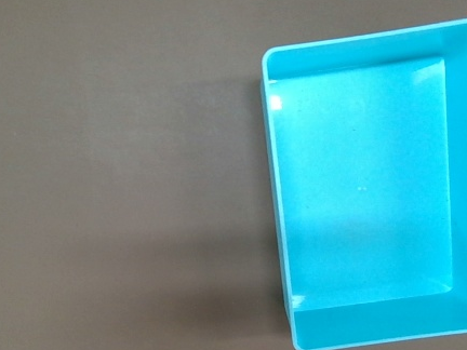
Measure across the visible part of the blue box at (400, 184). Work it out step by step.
Physical span ~ 31.7 cm
Edge pixels: (384, 33), (417, 337)
Span in pixels = sqrt((417 - 384)**2 + (337 - 33)**2) = 306 px
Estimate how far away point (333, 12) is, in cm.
48.9
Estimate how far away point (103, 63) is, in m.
0.505
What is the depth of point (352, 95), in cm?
50.3
